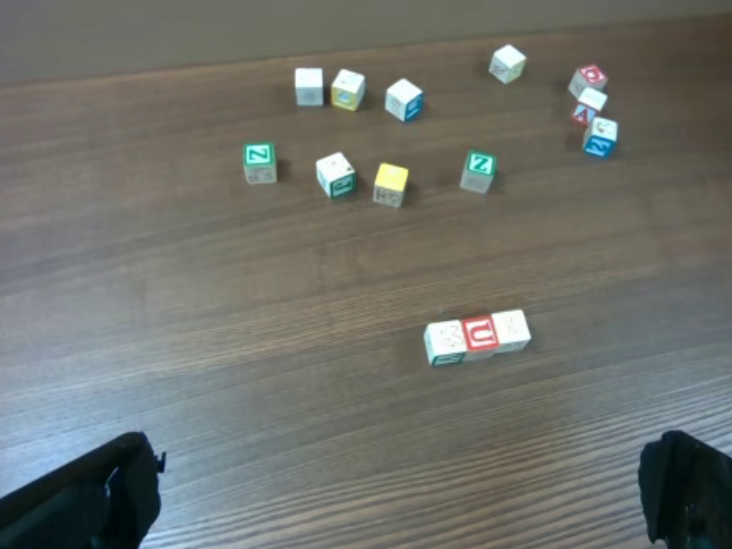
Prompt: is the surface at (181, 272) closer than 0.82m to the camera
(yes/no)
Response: Yes.

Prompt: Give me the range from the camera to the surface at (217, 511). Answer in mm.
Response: 406

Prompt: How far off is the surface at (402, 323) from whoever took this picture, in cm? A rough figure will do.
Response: 48

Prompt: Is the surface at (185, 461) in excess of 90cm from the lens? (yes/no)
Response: No.

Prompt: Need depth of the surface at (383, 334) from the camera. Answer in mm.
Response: 478

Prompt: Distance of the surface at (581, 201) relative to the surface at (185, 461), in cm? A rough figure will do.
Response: 47

